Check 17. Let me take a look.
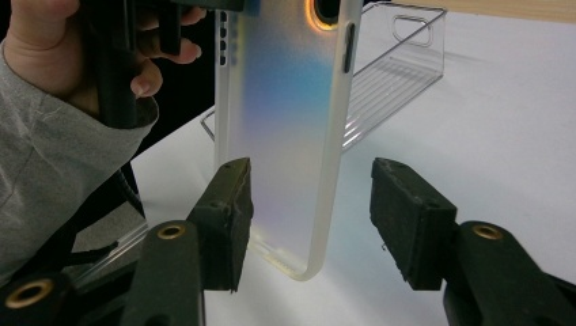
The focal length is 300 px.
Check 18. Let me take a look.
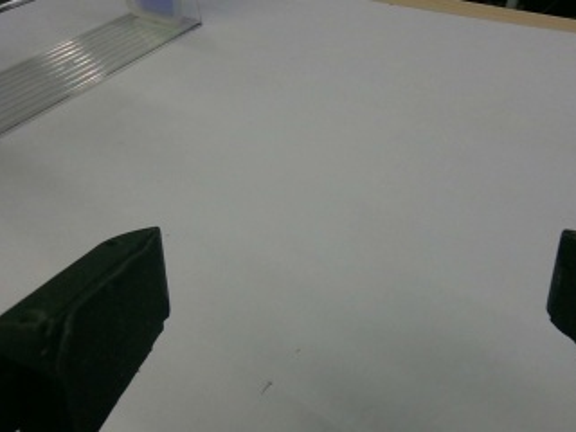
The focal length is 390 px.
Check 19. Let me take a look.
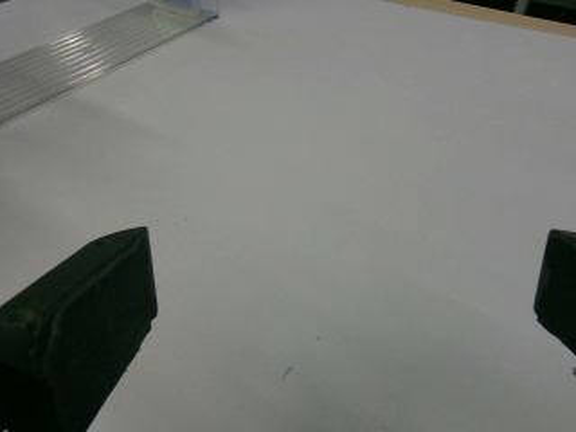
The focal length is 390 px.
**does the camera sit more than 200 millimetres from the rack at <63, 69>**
Yes

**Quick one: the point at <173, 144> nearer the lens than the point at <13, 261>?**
No

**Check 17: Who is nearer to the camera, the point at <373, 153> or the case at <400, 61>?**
point at <373, 153>

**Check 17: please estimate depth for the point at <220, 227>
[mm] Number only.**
70

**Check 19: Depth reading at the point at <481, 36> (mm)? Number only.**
344

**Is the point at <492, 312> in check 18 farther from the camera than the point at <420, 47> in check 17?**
No

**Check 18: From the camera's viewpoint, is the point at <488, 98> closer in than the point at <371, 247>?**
No

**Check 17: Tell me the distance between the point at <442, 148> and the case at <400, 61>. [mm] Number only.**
160

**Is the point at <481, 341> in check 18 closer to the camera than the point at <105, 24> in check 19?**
Yes

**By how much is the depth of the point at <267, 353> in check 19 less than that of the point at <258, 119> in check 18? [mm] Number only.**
120

